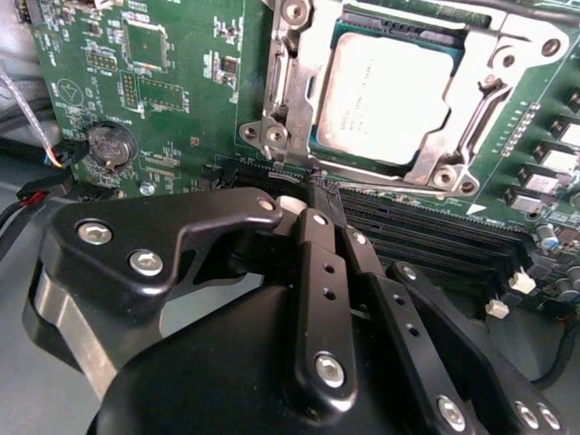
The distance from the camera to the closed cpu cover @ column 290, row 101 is 13.4 cm.
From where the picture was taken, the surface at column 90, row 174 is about 19.1 cm away.
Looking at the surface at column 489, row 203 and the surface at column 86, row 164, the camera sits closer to the surface at column 489, row 203.
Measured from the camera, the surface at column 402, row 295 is 9.8 cm away.
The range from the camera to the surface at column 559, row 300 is 17.9 cm.
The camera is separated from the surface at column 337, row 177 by 15.9 cm.
